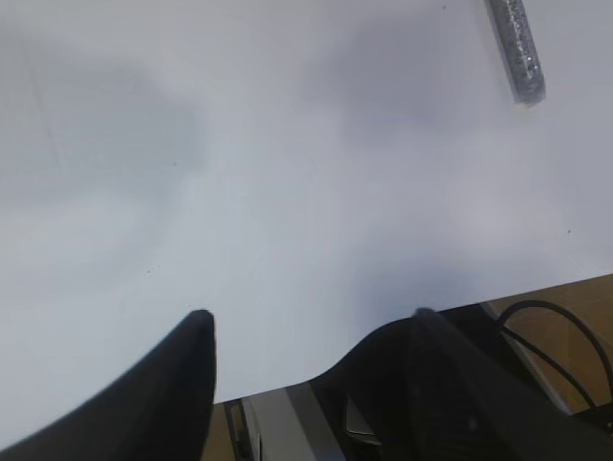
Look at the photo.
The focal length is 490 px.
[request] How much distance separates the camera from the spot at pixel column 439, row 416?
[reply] About 9.9 centimeters from the camera.
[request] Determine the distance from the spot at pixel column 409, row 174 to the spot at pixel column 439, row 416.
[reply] That's roughly 18.2 centimeters.
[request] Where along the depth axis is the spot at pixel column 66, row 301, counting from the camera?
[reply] 24.0 centimeters from the camera.
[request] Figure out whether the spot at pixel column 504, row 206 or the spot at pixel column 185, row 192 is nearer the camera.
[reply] The spot at pixel column 185, row 192, it seems.
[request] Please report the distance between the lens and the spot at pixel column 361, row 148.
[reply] I'd say 25.6 centimeters.
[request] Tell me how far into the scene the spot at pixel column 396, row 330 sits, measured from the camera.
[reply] Approximately 28.7 centimeters.
